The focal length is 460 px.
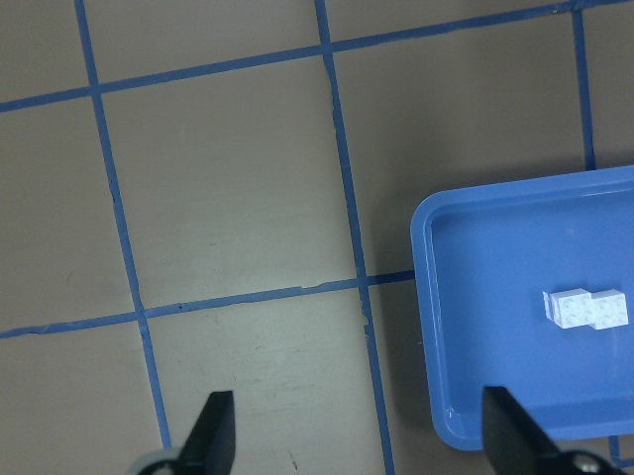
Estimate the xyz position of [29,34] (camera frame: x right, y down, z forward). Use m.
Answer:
(-0.299, -0.212, 0.470)

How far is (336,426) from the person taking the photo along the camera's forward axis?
501 millimetres

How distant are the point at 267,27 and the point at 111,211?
0.25 meters

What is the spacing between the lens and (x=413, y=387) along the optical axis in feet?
1.61

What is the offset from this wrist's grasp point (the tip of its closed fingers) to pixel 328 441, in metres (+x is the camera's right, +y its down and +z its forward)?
(-0.003, 0.165, 0.343)

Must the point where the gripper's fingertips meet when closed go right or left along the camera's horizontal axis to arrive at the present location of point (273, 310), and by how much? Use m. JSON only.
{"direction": "left", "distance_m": 0.061}

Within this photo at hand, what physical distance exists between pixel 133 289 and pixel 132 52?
0.25 meters

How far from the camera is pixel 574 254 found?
46.7 centimetres

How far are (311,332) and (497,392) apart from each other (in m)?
0.36

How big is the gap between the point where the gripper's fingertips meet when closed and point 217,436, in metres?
0.05

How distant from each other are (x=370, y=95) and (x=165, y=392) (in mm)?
386

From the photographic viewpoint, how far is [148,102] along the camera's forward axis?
472 mm

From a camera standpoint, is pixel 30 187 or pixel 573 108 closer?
pixel 573 108

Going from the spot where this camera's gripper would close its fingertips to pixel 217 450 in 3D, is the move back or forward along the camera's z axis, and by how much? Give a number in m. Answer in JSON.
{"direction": "back", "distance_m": 0.036}

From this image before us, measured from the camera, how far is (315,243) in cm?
48.0

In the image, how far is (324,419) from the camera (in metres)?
0.50

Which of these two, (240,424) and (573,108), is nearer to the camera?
(573,108)

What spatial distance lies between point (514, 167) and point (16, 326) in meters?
0.56

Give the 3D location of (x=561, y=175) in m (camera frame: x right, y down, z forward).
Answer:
(0.226, -0.060, 0.430)

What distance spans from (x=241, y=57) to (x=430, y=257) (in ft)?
0.91

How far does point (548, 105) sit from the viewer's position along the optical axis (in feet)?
1.49

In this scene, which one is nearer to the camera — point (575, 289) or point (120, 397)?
point (575, 289)

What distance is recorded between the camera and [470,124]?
0.46 meters

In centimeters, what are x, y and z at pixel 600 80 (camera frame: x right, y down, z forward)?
(27.5, -15.6, 44.8)

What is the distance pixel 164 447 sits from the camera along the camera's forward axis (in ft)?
1.69
